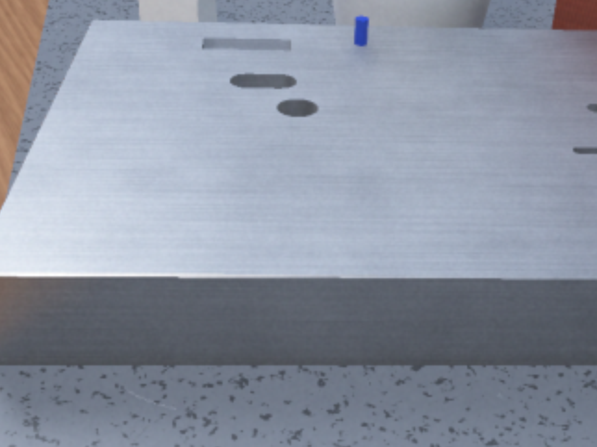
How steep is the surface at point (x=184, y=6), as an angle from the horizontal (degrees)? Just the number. 89
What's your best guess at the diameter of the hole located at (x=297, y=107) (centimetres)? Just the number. 1.3
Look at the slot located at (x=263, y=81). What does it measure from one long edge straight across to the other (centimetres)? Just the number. 1.2
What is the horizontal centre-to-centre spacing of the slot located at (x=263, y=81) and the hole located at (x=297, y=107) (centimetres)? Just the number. 2.3
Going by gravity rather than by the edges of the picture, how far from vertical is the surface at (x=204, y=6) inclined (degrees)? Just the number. 0
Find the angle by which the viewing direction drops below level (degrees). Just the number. 33
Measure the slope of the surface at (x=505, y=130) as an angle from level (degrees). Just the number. 0
